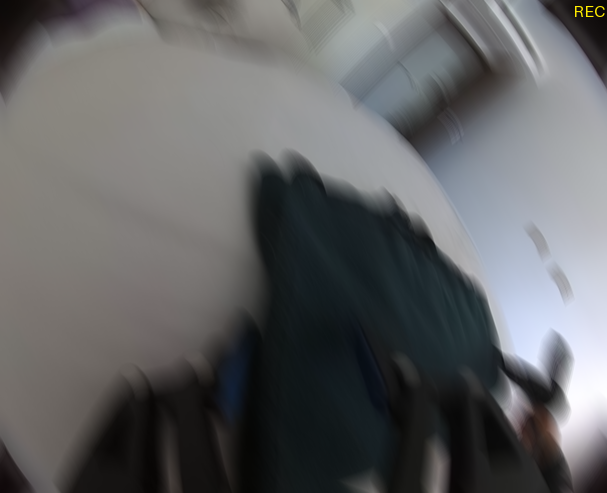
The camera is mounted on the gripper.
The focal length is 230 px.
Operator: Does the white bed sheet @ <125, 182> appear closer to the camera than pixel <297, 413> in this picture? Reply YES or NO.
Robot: NO
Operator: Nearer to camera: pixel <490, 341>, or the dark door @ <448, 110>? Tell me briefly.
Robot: Pixel <490, 341>, I think.
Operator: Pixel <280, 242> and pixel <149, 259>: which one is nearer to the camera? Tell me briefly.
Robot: Looks like pixel <149, 259>.
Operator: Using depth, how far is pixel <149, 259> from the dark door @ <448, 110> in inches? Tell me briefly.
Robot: Straight line: 104.7 inches.
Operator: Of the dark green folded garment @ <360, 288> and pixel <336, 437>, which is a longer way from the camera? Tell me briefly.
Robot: That would be the dark green folded garment @ <360, 288>.
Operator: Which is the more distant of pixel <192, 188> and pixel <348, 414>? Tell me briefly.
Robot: That's pixel <192, 188>.
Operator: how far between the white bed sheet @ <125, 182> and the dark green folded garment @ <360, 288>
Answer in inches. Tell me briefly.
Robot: roughly 7.0 inches
